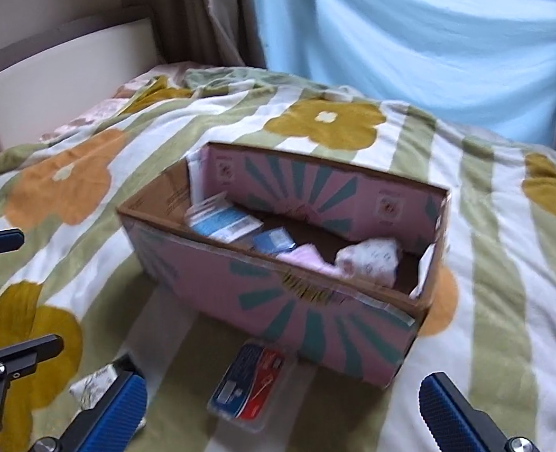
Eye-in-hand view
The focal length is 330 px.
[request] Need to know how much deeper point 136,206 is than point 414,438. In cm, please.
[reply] roughly 14.7 cm
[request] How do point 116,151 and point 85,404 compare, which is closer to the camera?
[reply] point 85,404
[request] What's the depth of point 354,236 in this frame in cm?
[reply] roughly 37.4 cm
